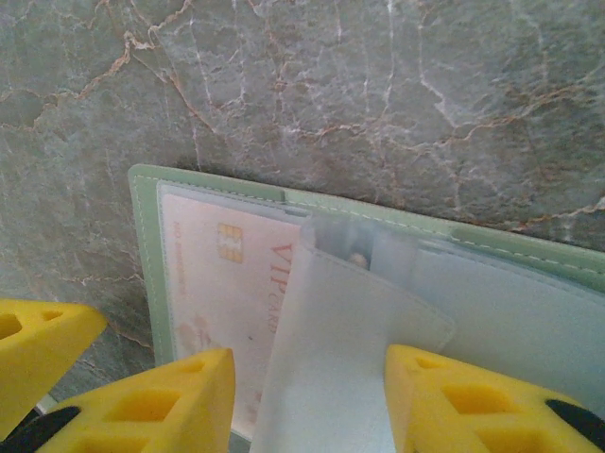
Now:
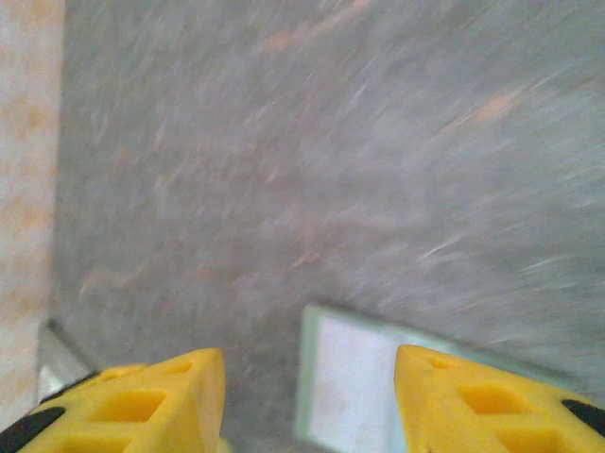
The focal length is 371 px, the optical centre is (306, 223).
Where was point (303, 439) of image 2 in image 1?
hidden
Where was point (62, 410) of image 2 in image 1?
on the gripper
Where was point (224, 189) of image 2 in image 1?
out of view
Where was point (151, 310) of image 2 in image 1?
out of view
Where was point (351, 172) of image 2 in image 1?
out of view
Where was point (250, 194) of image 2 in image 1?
out of view
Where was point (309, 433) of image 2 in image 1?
hidden
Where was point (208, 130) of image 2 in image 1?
out of view
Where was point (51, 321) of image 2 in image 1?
out of view
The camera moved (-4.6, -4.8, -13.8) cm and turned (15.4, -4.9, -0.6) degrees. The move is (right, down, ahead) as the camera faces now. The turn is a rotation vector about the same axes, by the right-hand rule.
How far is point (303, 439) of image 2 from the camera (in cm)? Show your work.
In image 1: hidden, so can't triangulate
Estimated depth: about 28.0 cm
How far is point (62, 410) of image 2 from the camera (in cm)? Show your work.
In image 1: it moves with the camera, so can't triangulate
Estimated depth: about 6.4 cm
